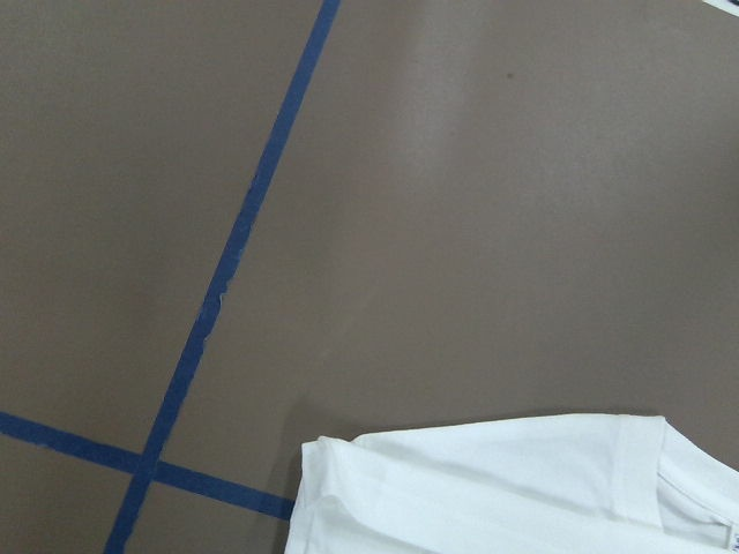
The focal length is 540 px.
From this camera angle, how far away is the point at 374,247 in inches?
11.96

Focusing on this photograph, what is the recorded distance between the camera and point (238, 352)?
0.922ft

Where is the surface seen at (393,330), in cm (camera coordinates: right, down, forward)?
(1.3, 2.8, 29.6)

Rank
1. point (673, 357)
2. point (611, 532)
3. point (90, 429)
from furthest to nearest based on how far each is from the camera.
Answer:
point (673, 357), point (611, 532), point (90, 429)

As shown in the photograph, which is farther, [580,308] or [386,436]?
[580,308]

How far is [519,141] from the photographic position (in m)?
0.332

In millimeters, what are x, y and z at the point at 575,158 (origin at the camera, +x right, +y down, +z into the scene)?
(129, -76, 336)

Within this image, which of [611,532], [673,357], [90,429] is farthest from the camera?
[673,357]

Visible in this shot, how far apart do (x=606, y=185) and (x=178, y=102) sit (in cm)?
26.1

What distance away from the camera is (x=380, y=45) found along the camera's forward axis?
0.330 metres

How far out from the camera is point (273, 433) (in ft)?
0.906

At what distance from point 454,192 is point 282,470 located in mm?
182

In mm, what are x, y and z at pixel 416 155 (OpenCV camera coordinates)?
(27, -74, 319)

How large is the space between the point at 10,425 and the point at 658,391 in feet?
1.138

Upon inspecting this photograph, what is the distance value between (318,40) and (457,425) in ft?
0.784

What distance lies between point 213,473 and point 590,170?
0.281 metres

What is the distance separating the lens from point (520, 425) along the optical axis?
298 mm

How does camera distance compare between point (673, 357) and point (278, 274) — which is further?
point (673, 357)

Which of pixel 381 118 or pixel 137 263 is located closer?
pixel 137 263

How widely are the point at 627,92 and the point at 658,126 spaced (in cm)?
3.0

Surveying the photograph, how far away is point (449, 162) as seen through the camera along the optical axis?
0.322m

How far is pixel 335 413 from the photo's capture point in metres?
0.283

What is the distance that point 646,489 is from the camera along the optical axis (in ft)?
0.989
